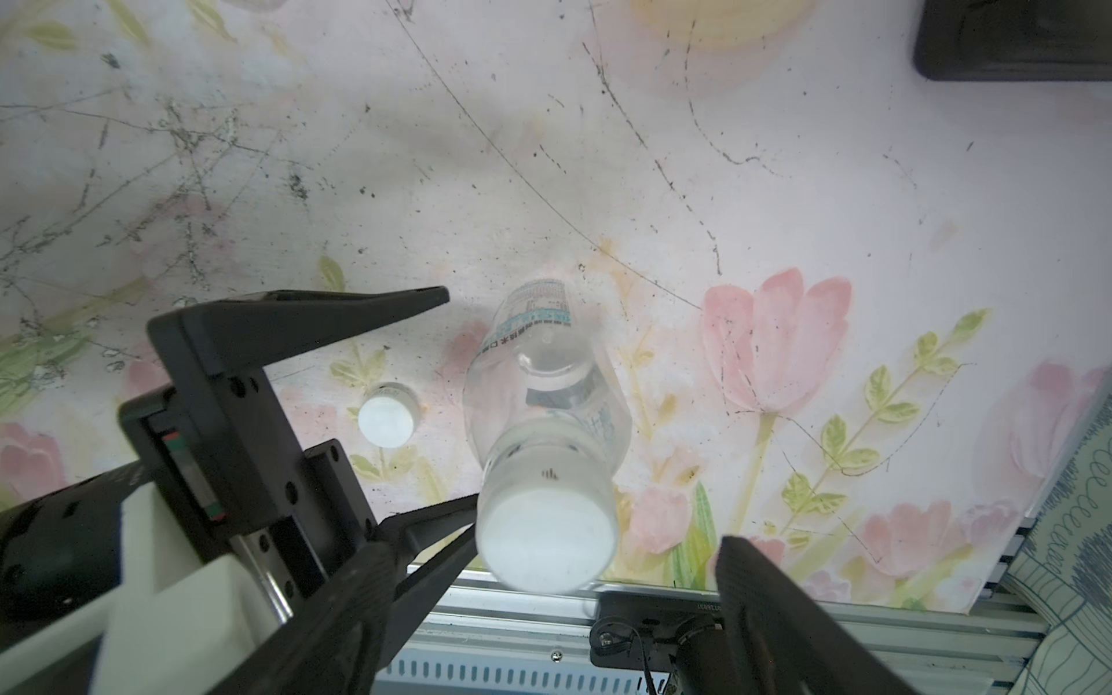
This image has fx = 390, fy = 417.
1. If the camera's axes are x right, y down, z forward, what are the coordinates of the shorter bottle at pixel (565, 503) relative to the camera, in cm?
(0.4, 4.0, 10.2)
